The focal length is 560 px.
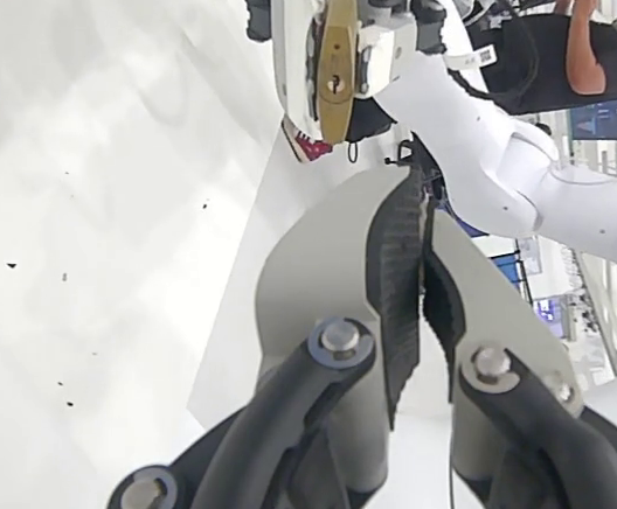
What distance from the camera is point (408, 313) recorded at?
0.11 meters

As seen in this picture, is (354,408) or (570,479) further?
(354,408)

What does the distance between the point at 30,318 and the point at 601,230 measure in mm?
511

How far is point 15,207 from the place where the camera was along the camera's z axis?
0.26 meters

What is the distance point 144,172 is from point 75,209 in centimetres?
6.6

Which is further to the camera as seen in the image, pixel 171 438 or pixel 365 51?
pixel 171 438

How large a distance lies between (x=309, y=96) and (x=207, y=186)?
23.4 cm

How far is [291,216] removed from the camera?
226.9cm

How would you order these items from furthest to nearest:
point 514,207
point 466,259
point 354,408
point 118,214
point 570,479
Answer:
point 514,207, point 118,214, point 466,259, point 354,408, point 570,479

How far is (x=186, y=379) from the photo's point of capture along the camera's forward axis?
0.36 metres

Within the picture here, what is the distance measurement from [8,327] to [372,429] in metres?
0.20

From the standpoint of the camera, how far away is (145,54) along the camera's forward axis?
37.6cm

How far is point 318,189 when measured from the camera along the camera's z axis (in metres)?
2.64

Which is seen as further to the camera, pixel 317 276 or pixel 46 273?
pixel 46 273

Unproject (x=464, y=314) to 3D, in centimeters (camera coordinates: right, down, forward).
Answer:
(2.7, 1.1, 9.4)

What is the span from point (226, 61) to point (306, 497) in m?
0.46

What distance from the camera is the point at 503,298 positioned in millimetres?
97

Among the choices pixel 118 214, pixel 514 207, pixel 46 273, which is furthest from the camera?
pixel 514 207

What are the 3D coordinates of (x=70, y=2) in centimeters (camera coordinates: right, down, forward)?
(-12.6, -13.4, 31.7)

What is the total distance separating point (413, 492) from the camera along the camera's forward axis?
37.2 cm

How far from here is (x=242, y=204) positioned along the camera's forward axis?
476 mm

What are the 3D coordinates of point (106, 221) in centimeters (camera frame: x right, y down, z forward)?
(-10.4, -1.8, 31.8)

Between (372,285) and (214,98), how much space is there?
1.273 feet
